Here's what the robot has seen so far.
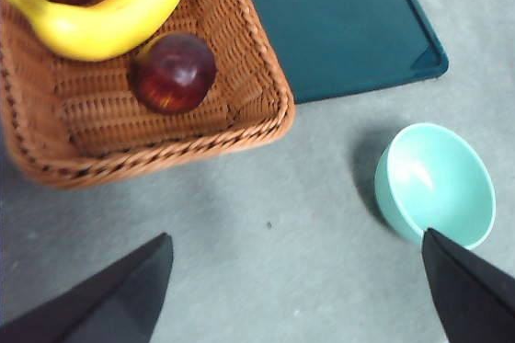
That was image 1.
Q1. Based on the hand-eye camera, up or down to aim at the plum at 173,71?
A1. up

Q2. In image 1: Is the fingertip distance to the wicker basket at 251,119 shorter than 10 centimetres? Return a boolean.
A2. false

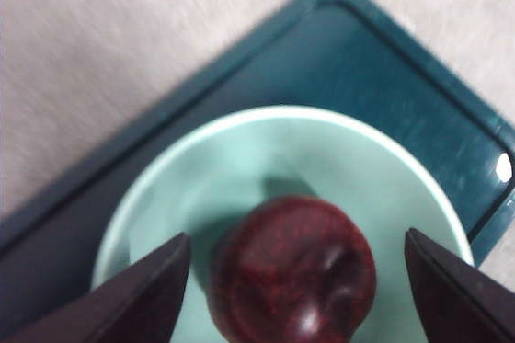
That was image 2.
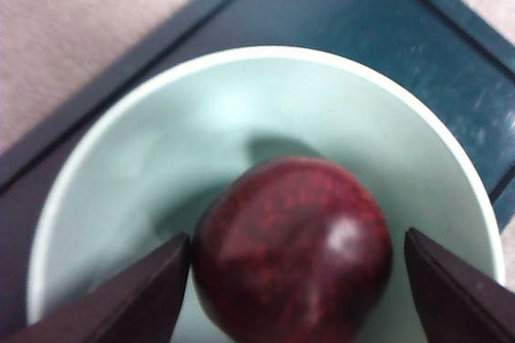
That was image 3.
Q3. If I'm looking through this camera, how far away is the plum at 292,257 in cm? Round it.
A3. approximately 10 centimetres

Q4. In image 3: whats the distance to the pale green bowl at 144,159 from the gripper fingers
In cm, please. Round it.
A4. approximately 6 centimetres

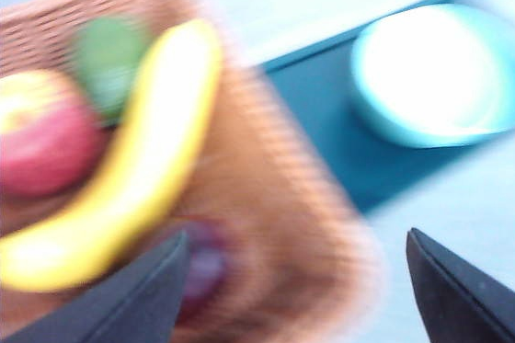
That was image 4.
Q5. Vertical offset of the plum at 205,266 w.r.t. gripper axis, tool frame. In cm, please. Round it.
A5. down by 7 centimetres

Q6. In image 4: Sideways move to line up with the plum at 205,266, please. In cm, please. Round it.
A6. left by 5 centimetres

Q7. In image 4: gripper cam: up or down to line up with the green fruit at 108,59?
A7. up

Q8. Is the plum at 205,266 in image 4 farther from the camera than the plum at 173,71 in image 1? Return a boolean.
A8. false

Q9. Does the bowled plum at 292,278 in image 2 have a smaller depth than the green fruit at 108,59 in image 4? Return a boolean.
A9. true

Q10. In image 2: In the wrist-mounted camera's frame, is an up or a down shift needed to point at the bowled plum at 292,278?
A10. down

